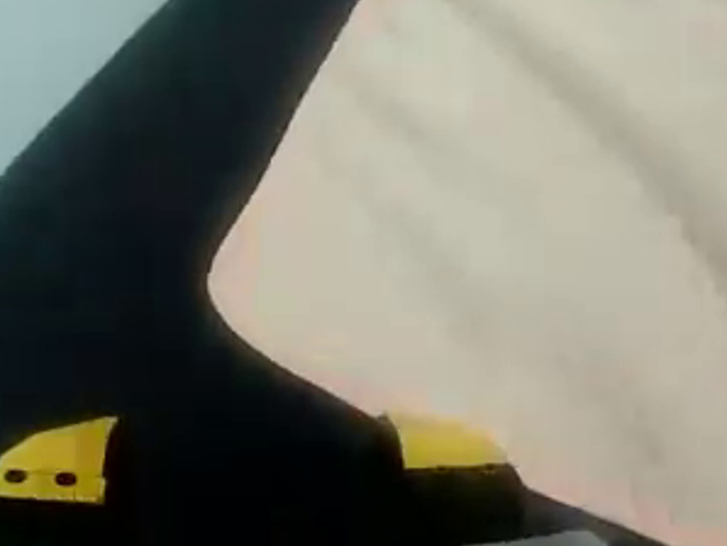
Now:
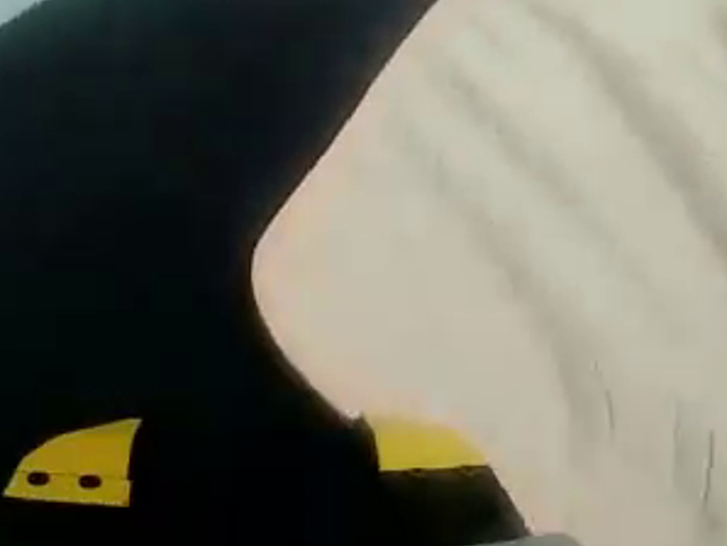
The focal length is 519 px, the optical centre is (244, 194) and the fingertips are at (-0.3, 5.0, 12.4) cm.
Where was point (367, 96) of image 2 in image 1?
[290, 125]
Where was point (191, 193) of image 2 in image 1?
[151, 235]
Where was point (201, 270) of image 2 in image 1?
[163, 293]
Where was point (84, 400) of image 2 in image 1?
[65, 406]
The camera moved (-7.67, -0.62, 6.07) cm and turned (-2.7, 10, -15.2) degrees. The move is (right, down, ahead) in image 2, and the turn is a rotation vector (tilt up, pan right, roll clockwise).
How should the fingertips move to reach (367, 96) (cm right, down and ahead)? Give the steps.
In image 1: (290, 125)
Lens distortion: small
With the camera's turn undone = (290, 125) rotated by (2.7, -10, 15.2) degrees = (220, 103)
Parallax in x = 220 - 367 = -147 px
Pixels from centre = 220 - 244 = -24 px
Depth = (focal length · move right - pixels from centre · move ahead) / parallax = (519 · (-7.67) - (-24) · 6.07) / (-147) = (-3980.73 - (-145.68)) / (-147) = -3835.05 / (-147) = 26.1 cm
Right of the camera ≈ 6.4 cm
Down from the camera ≈ -5.1 cm
From the fingertips = (right, down, depth) - fingertips = (6.4, -5.1, 26.1) - (-0.3, 5.0, 12.4) = (6.7, -10.1, 13.7) cm
If I closed now, would that point be between the fingertips? no
